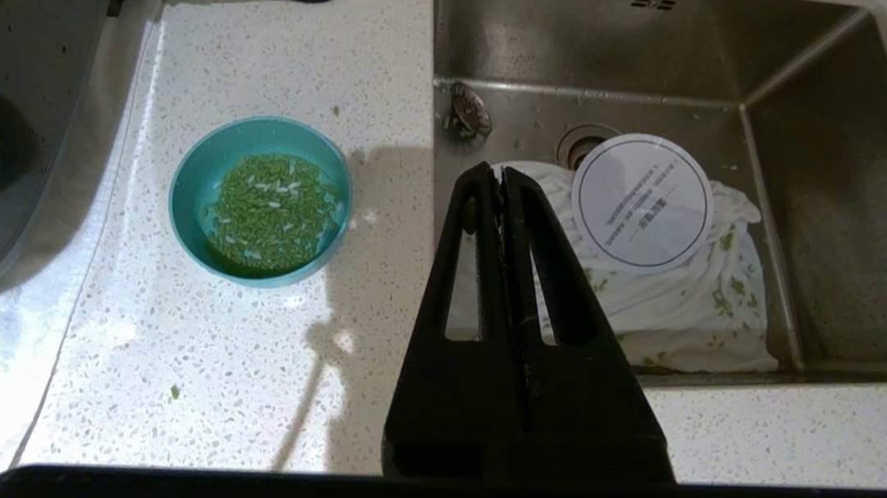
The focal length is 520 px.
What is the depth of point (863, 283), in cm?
57.3
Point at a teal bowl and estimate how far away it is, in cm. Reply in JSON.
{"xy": [259, 135], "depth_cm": 36.7}
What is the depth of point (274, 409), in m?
0.341
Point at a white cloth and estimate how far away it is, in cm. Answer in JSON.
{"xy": [685, 312], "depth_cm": 64.1}
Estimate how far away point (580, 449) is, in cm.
6.7
